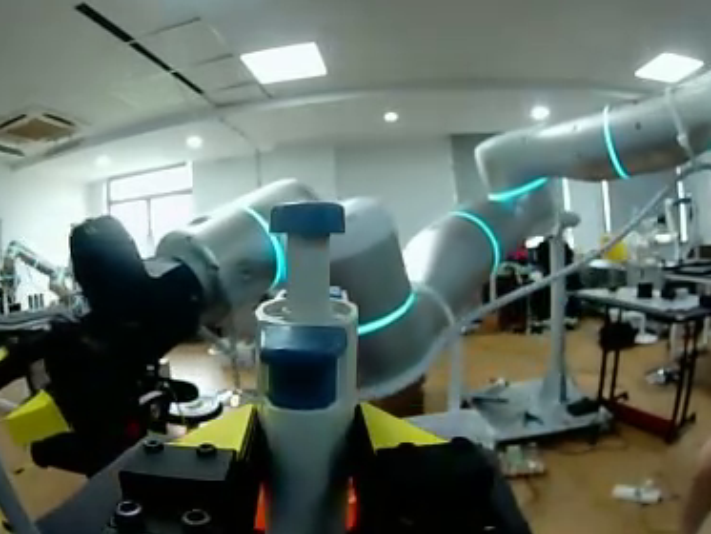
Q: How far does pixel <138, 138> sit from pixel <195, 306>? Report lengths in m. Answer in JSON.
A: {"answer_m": 4.41}
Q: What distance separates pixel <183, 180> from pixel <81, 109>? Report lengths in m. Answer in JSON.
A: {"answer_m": 2.33}
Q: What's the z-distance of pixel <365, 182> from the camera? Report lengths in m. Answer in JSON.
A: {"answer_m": 5.24}
